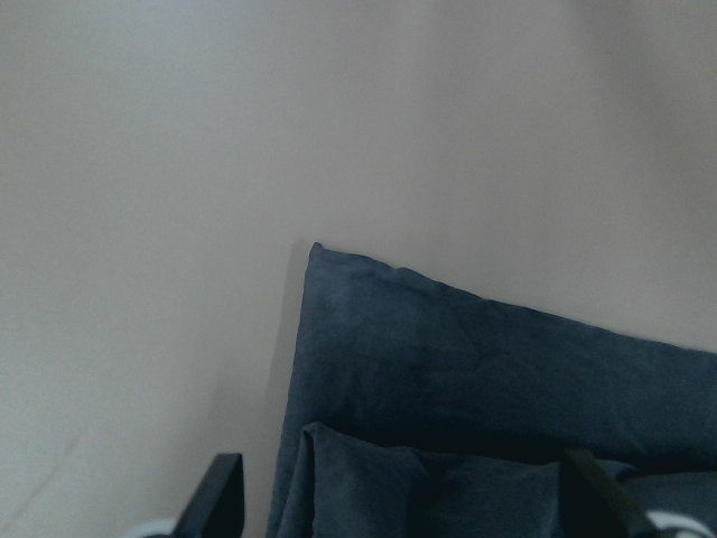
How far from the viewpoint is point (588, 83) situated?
38.7cm

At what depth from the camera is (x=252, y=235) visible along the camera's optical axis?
0.302m

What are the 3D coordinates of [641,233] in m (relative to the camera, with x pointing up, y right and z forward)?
(0.027, 0.200, 0.370)

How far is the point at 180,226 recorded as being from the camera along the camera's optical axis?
293 millimetres

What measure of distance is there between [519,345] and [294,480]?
6.30 inches

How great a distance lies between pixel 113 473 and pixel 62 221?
0.132m

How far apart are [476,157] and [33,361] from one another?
0.948 ft

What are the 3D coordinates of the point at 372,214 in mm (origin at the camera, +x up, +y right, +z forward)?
(36, 8, 327)

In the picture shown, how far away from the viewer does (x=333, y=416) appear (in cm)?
27.8

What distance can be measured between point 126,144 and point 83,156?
24 mm

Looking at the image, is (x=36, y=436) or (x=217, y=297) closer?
(x=36, y=436)

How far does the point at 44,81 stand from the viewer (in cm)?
29.7

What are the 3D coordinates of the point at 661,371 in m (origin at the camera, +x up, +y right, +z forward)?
(-0.066, 0.201, 0.346)

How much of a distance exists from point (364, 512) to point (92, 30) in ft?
1.033

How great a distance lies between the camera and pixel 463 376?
309mm

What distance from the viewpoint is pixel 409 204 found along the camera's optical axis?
1.103 feet

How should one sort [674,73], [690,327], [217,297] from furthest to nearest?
1. [674,73]
2. [690,327]
3. [217,297]

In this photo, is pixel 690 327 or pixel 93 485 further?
pixel 690 327

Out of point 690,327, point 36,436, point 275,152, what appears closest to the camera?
point 36,436

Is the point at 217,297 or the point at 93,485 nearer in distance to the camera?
the point at 93,485

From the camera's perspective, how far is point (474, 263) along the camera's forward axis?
33.6 cm

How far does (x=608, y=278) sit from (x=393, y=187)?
160mm

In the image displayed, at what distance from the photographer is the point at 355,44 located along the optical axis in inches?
14.31
